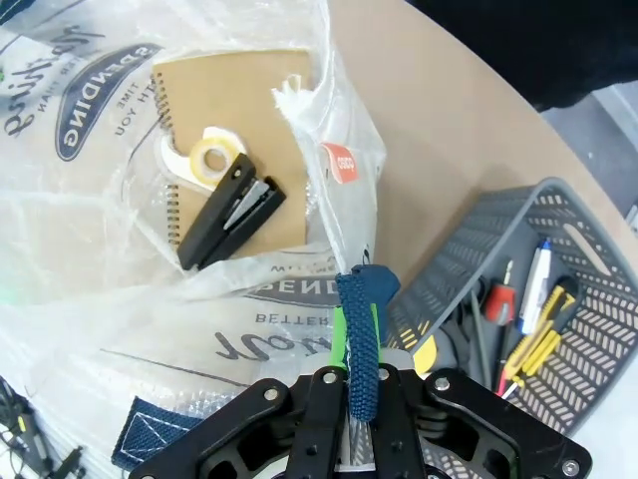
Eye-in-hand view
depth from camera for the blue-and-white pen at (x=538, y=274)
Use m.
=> Depth: 0.35 m.
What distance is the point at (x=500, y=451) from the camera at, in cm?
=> About 7 cm from the camera.
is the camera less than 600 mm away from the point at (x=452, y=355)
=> yep
